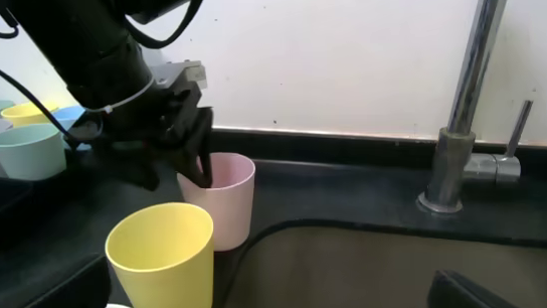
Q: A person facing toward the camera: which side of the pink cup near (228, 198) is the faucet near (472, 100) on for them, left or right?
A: left
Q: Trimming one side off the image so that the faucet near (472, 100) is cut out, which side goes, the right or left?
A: right
